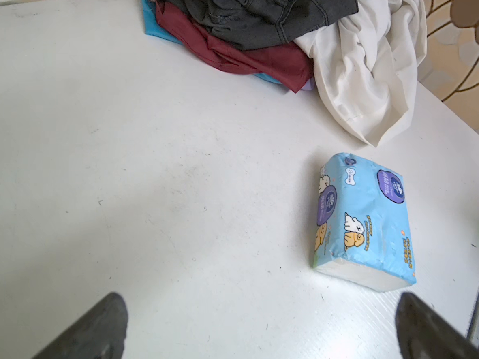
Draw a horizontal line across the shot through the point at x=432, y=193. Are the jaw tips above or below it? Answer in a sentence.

In the shot, the jaw tips are below the point at x=432, y=193.

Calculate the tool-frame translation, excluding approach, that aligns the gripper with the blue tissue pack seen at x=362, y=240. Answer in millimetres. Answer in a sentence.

The alignment correction needed for the blue tissue pack seen at x=362, y=240 in the gripper frame is 107mm to the right and 119mm down.

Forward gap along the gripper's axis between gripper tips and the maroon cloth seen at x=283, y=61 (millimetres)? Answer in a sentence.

The approach depth from the fingertips to the maroon cloth seen at x=283, y=61 is about 419mm.

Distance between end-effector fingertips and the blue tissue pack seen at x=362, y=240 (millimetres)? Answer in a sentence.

The straight-line distance between the gripper tips and the blue tissue pack seen at x=362, y=240 is 222mm.

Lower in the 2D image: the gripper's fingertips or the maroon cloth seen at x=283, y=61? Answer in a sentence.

The gripper's fingertips are lower in the 2D image.

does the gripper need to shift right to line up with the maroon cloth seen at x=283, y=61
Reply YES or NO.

YES

